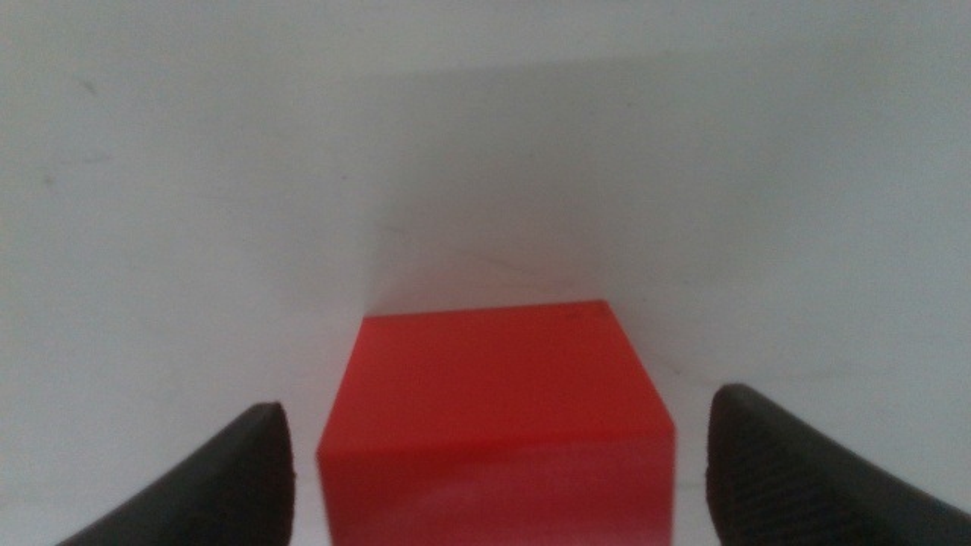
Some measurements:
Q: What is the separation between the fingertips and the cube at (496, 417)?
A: 0.018 metres.
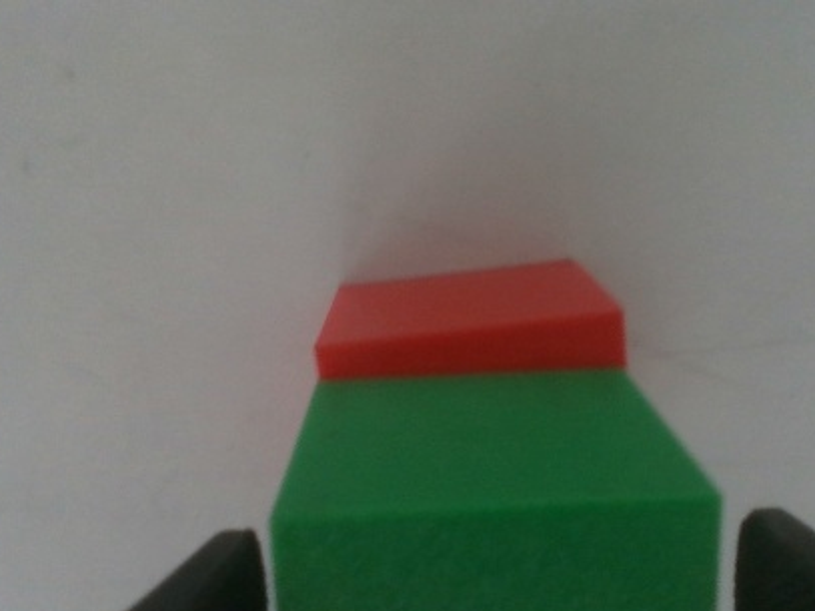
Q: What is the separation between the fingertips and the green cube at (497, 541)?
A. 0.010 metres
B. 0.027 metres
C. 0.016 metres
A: B. 0.027 metres
